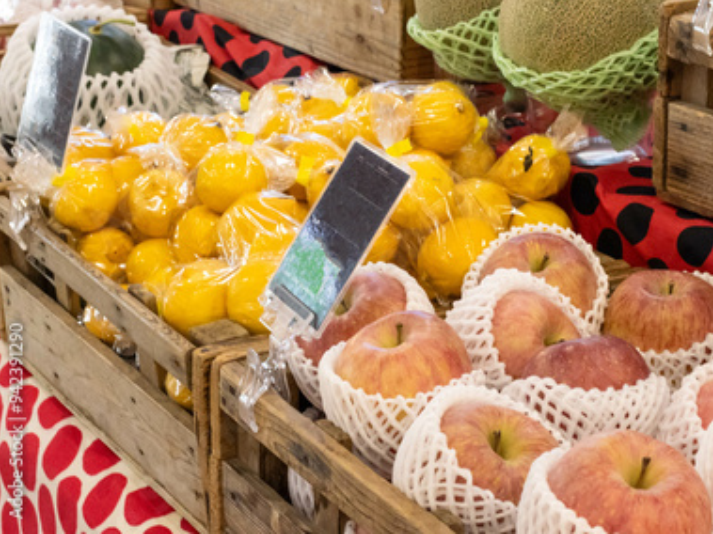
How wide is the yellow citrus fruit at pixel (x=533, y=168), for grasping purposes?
68 millimetres
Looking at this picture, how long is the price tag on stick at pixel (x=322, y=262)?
194 millimetres
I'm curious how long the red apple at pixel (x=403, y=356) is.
83 millimetres
